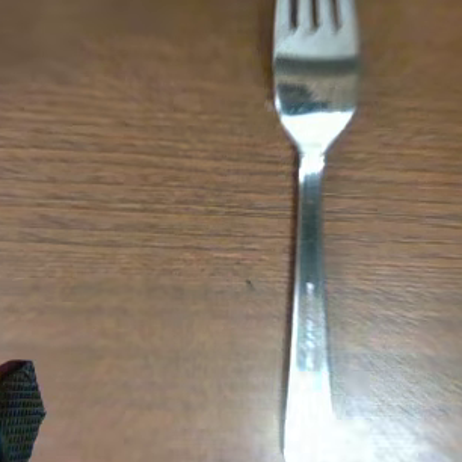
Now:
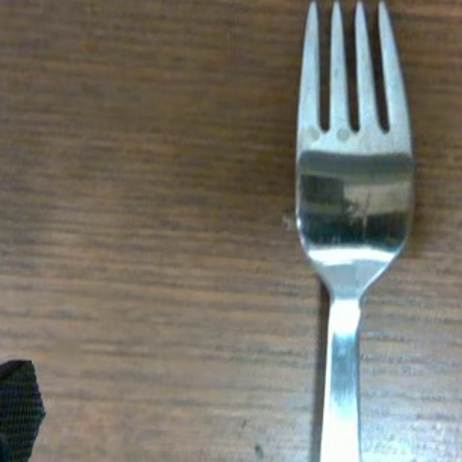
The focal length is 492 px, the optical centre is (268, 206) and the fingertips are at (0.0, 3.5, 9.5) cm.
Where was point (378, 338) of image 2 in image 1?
[337, 196]
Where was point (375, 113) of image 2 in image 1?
[330, 16]
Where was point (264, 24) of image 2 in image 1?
out of view
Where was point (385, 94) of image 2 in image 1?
[338, 2]
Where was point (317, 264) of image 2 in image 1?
[290, 132]
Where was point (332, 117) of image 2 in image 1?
[299, 19]
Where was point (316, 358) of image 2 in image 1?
[291, 211]
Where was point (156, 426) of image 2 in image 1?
[171, 265]
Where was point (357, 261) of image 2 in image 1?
[319, 128]
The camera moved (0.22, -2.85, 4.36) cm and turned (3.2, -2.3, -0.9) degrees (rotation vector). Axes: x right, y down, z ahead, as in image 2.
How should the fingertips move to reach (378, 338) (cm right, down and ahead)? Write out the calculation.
Match in image 1: (337, 196)
Lens distortion: small
With the camera's turn undone = (337, 196) rotated by (-3.2, 2.3, 0.9) degrees = (357, 225)
Disparity in y = 225 - 338 = -113 px
Pixels from centre = 225 - 206 = 19 px
Depth = (focal length * move down - pixels from centre * move ahead) / disparity = (492 * (-2.85) - 19 * 4.36) / (-113) = (-1402.2 - 82.84) / (-113) = -1485.04 / (-113) = 13.1 cm
Right of the camera = (x - centre x) * depth / focal length = (378 - 268) * 13.1 / 492 = 2.9 cm
Down from the camera = (y - centre y) * depth / focal length = (338 - 206) * 13.1 / 492 = 3.5 cm
Offset = (right, down, depth) - fingertips = (2.9, 3.5, 13.1) - (0.0, 3.5, 9.5) = (2.9, 0.0, 3.6) cm
Between the fingers? no
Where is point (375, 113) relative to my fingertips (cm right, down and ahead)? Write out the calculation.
Match in image 1: (330, 16)
Lens distortion: small
With the camera's turn undone = (330, 16) rotated by (-3.2, 2.3, 0.9) degrees = (351, 47)
Disparity in y = 47 - 113 = -66 px
Pixels from centre = 47 - 206 = -159 px
Depth = (focal length * move down - pixels from centre * move ahead) / disparity = (492 * (-2.85) - (-159) * 4.36) / (-66) = (-1402.2 - (-693.24)) / (-66) = -708.96 / (-66) = 10.7 cm
Right of the camera = (x - centre x) * depth / focal length = (375 - 268) * 10.7 / 492 = 2.3 cm
Down from the camera = (y - centre y) * depth / focal length = (113 - 206) * 10.7 / 492 = -2.0 cm
Offset = (right, down, depth) - fingertips = (2.3, -2.0, 10.7) - (0.0, 3.5, 9.5) = (2.3, -5.5, 1.2) cm
Between the fingers? no
